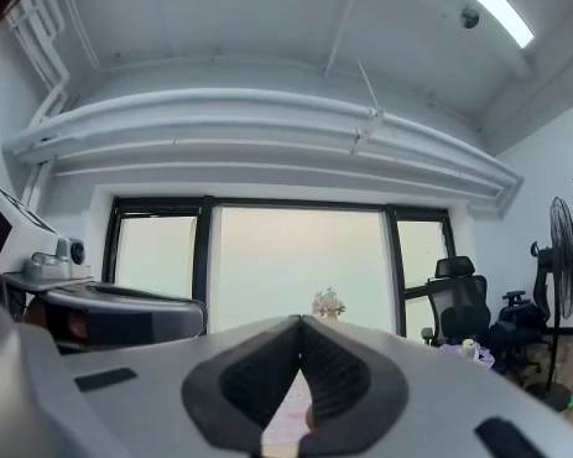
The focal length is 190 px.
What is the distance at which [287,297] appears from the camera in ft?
4.878

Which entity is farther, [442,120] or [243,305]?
[442,120]

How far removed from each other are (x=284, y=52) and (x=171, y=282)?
241.5cm

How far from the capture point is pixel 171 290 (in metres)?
1.354

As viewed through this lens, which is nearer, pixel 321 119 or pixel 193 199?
pixel 321 119

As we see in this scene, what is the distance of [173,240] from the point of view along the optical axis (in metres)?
1.444

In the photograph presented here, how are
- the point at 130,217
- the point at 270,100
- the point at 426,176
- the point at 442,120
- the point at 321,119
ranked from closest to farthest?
the point at 270,100
the point at 321,119
the point at 130,217
the point at 426,176
the point at 442,120

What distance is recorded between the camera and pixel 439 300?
1257 mm

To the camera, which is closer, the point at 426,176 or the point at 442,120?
the point at 426,176

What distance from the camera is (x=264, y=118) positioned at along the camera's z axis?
104.0 cm

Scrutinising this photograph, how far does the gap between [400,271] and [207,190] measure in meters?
1.860

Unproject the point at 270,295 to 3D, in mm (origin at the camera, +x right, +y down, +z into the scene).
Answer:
(-134, 537, 1473)

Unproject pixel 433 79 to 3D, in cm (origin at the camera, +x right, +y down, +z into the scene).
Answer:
(184.3, -191.3, 156.5)

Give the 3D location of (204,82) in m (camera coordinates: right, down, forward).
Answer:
(-0.778, -1.344, 1.398)

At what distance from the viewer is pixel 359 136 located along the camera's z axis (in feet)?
3.651

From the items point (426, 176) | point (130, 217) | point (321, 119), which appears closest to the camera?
point (321, 119)

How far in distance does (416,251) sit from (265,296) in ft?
5.255

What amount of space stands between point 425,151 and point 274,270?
1.591 meters

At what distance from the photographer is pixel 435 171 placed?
151.4 cm

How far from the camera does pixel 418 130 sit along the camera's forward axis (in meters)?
1.002

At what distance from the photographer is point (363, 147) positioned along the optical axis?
121.5 cm

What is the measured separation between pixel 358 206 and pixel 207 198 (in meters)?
1.373

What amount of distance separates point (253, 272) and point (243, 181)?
0.725 metres
